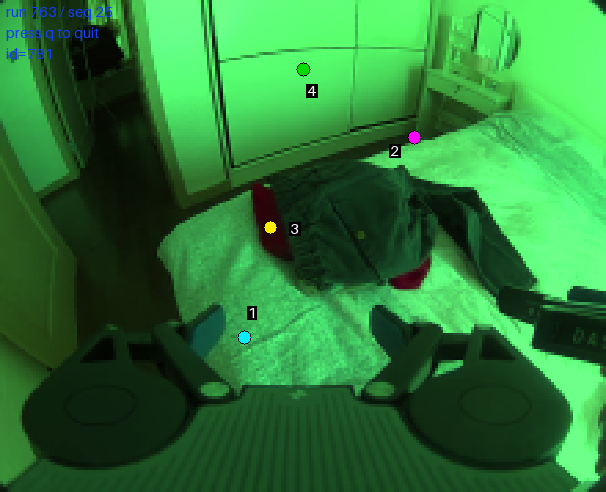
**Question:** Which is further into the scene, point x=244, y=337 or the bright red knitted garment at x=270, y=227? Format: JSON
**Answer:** {"value": "bright red knitted garment at x=270, y=227"}

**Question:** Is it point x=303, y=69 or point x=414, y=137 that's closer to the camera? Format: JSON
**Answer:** {"value": "point x=303, y=69"}

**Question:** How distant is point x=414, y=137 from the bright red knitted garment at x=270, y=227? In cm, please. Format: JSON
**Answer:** {"value_cm": 197.4}

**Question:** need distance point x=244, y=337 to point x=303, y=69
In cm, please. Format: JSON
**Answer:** {"value_cm": 150.8}

